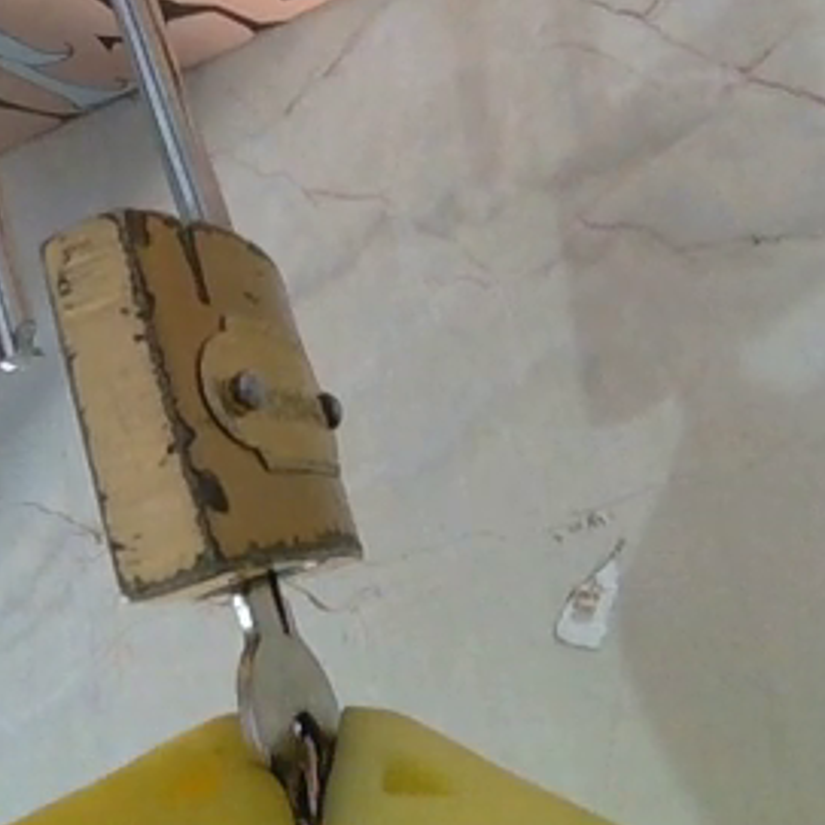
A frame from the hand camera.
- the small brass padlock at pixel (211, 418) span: 2.6 centimetres
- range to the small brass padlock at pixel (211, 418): 8.1 centimetres
